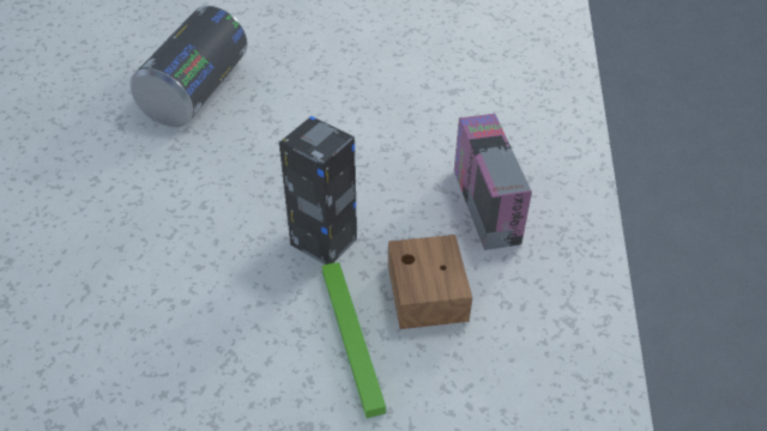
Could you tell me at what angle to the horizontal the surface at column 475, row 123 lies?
Around 0 degrees
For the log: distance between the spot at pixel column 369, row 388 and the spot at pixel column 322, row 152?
Around 172 millimetres
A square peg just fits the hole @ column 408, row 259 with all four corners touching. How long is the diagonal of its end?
Around 11 millimetres
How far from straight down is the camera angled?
Around 44 degrees
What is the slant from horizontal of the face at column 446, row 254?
Around 0 degrees
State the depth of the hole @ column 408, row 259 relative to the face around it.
Around 11 millimetres
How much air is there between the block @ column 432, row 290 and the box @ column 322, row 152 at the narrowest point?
Around 37 millimetres
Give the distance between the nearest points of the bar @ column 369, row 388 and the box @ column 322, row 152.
Around 4 millimetres
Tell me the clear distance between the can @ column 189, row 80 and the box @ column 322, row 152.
Around 165 millimetres
